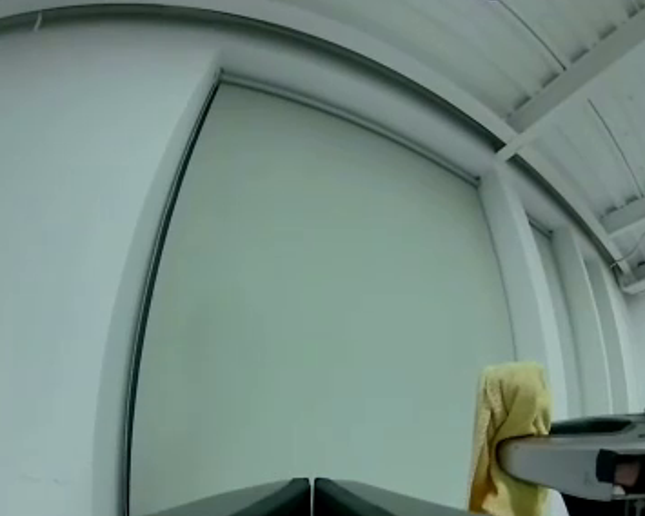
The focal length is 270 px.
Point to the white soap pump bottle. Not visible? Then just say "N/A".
N/A
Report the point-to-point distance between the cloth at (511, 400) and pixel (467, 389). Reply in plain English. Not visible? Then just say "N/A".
The Euclidean distance from the cloth at (511, 400) to pixel (467, 389) measures 102.4 centimetres.
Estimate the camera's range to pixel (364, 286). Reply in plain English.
Pixel (364, 286) is at a depth of 96.3 centimetres.
